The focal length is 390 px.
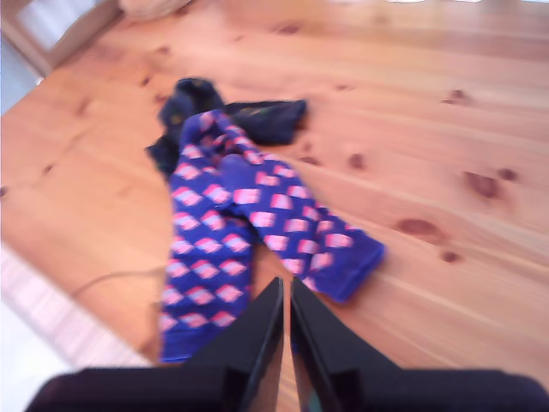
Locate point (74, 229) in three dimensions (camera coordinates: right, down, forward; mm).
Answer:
(-267, 28, 505)

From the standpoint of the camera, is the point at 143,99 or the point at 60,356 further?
the point at 143,99

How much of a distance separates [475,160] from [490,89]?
0.110m

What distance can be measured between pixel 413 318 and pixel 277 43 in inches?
19.22

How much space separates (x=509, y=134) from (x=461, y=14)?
0.242 meters

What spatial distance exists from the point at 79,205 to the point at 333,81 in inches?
15.27

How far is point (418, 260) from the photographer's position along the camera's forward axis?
1.171 feet

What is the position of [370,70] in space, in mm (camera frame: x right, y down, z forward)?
(123, -188, 533)

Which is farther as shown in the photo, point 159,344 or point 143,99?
point 143,99

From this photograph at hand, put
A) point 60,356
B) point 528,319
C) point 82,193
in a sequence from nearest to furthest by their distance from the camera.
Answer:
point 528,319 → point 60,356 → point 82,193

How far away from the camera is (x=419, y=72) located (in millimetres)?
504

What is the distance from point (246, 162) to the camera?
0.400m

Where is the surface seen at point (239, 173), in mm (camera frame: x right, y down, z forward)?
(-40, -34, 385)

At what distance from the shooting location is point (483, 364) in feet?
0.973

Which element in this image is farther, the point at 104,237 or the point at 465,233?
the point at 104,237

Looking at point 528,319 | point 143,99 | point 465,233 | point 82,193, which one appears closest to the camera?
point 528,319

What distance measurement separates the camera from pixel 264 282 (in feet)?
1.268

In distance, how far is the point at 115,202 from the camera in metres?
0.515

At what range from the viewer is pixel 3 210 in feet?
1.869

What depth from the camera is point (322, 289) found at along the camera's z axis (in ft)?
1.110

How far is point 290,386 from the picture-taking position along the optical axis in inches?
12.77

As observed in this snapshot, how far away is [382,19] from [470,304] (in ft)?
1.504

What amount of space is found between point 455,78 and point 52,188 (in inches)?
22.42
